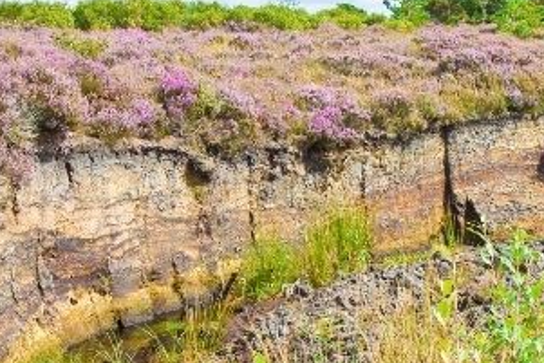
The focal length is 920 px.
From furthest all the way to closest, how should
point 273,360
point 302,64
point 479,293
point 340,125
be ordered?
point 302,64
point 340,125
point 479,293
point 273,360

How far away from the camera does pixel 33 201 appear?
11657mm

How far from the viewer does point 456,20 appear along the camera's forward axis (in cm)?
3272

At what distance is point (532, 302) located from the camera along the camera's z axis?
4.17 meters

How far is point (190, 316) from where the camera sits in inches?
453

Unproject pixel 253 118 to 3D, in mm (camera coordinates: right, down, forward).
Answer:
(-266, -982, 14647)

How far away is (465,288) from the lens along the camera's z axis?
11.1 meters

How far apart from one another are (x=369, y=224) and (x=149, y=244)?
13.4 ft

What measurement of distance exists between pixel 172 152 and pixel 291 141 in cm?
230

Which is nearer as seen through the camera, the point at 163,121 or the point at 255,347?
the point at 255,347

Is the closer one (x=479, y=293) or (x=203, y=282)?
(x=479, y=293)

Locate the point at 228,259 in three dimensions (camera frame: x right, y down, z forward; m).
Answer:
(-0.64, 1.18, 13.99)

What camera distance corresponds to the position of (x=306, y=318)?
10670mm

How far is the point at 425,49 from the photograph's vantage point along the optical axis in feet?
68.2

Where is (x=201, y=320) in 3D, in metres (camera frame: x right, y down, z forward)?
(-0.94, 1.87, 12.45)

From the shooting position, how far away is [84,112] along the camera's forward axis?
41.3 feet

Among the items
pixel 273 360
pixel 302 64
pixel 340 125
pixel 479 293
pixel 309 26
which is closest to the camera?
pixel 273 360

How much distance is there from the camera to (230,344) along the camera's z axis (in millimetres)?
10763

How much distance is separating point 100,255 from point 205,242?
187 cm

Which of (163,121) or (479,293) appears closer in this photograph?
(479,293)

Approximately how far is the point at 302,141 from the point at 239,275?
2904 mm

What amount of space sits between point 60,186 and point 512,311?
28.7 ft

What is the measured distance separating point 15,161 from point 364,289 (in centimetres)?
449
